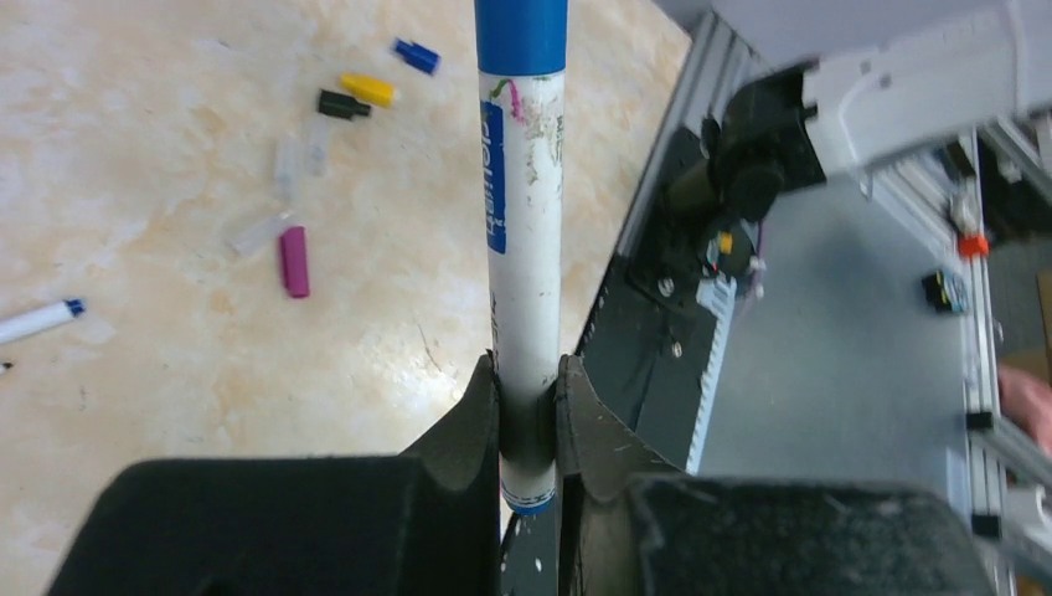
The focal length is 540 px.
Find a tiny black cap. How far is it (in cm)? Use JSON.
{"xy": [338, 104], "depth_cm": 34.9}
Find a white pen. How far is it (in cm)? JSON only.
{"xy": [34, 322], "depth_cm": 24.4}
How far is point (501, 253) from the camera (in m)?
0.105
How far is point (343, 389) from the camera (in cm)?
30.8
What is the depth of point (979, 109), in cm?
31.2
